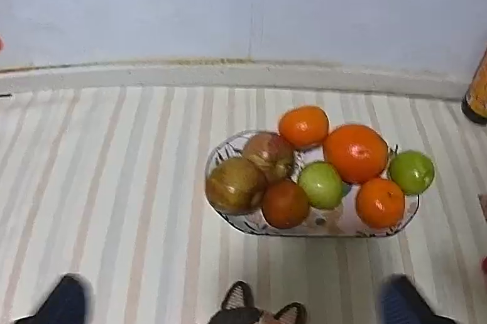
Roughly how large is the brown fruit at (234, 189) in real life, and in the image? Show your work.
Actual size ≈ 6.2 cm
Opposite edges: (215, 209), (257, 167)
Size in pixels = √((257 - 215)² + (209 - 167)²) = 59 px
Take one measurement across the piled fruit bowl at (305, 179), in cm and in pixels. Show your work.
Actual size ≈ 15.3 cm
Opposite edges: (318, 235), (320, 109)
Size in pixels = √((320 - 318)² + (235 - 109)²) = 126 px
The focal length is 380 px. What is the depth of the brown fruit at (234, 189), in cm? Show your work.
Depth = focal length × actual size / size in pixels = 380 × 6.2 / 59 = 39.9 cm
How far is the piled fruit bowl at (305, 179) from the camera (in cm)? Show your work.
Depth = focal length × actual size / size in pixels = 380 × 15.3 / 126 = 46.1 cm
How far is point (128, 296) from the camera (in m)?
0.396
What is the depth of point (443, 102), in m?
0.593
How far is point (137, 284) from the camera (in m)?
0.406
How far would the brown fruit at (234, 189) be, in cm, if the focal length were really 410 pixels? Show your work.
Depth = focal length × actual size / size in pixels = 410 × 6.2 / 59 = 43.1 cm
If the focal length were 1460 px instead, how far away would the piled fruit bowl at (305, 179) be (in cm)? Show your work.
Depth = focal length × actual size / size in pixels = 1460 × 15.3 / 126 = 177.3 cm
